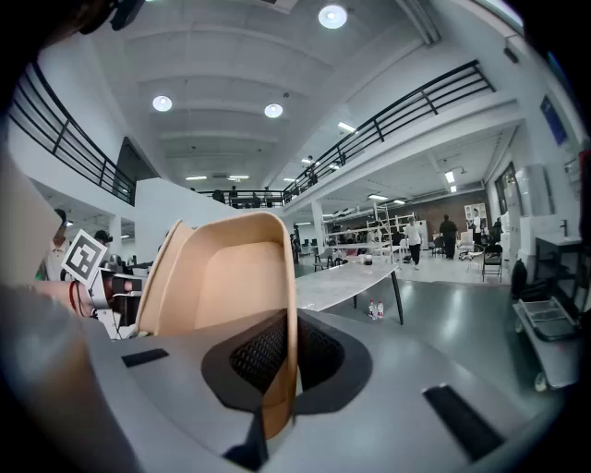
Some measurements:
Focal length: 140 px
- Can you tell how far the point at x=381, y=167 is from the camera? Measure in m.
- 2.38m
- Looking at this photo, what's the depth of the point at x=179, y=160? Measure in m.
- 5.20m
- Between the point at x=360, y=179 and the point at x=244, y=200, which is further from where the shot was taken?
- the point at x=244, y=200
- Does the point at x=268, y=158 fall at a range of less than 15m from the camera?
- yes
